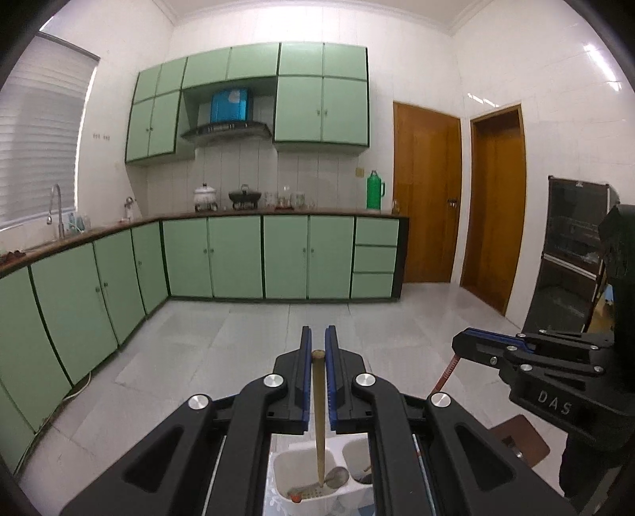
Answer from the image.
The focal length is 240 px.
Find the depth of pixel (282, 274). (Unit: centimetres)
199.0 cm

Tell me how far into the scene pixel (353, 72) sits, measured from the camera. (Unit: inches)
61.7 in

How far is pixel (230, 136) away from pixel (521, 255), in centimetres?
284.8 cm

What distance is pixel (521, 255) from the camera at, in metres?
1.588 m

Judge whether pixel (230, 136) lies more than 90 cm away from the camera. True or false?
true

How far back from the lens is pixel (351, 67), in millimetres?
1551 mm

